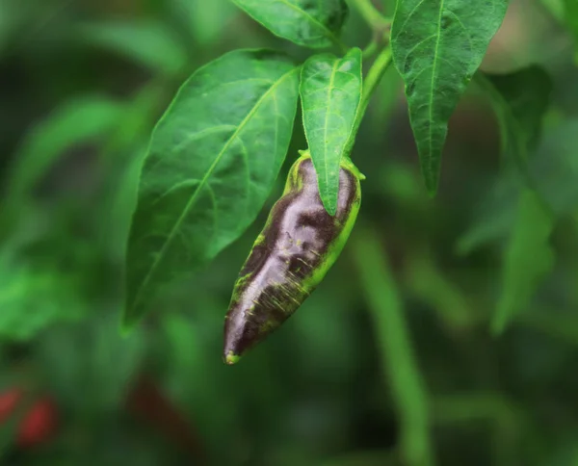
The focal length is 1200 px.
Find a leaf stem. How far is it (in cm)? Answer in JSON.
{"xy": [370, 90], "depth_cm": 26.9}
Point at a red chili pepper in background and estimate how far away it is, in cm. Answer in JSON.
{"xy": [38, 424], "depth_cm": 47.8}
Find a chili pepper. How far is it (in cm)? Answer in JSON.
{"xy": [290, 255], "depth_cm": 24.6}
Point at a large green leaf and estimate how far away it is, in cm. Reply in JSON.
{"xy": [209, 168], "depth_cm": 28.0}
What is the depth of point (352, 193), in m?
0.251
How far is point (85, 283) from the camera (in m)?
0.428
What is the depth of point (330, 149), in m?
0.246
